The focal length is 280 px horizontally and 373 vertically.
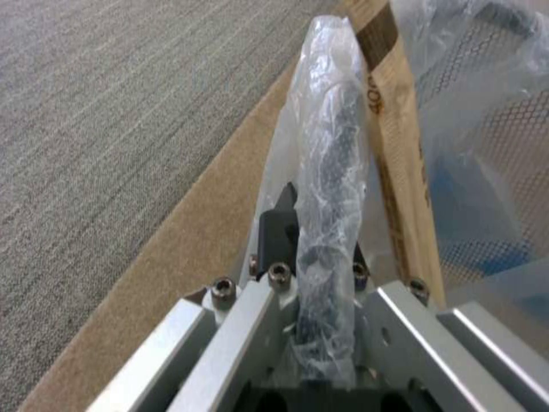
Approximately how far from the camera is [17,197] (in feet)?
1.441

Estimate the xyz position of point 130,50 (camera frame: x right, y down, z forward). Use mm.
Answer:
(-339, -277, 655)

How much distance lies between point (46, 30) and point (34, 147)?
0.322 m

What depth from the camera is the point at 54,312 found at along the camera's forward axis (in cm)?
35.9

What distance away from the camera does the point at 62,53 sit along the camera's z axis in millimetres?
627

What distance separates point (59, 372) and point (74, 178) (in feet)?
0.800

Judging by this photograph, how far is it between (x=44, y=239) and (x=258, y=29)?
23.73 inches

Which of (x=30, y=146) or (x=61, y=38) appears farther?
(x=61, y=38)

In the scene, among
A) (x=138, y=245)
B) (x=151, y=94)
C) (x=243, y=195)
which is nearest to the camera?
(x=138, y=245)

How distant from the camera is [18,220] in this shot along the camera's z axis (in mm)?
421

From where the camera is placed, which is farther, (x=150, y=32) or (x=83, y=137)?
(x=150, y=32)

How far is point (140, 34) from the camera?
0.695 m

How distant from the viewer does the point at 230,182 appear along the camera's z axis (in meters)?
0.482

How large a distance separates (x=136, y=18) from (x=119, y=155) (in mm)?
396

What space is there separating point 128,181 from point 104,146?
88mm

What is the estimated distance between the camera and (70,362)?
0.330 metres

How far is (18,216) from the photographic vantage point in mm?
424

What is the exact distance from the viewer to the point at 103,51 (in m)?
0.646

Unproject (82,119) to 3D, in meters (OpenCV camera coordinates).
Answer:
(-0.371, -0.126, 0.533)

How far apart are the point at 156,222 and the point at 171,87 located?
27.0 centimetres

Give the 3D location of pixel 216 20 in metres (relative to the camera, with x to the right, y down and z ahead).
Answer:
(-0.156, -0.379, 0.754)

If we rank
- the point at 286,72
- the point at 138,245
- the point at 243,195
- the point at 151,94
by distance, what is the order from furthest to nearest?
1. the point at 286,72
2. the point at 151,94
3. the point at 243,195
4. the point at 138,245
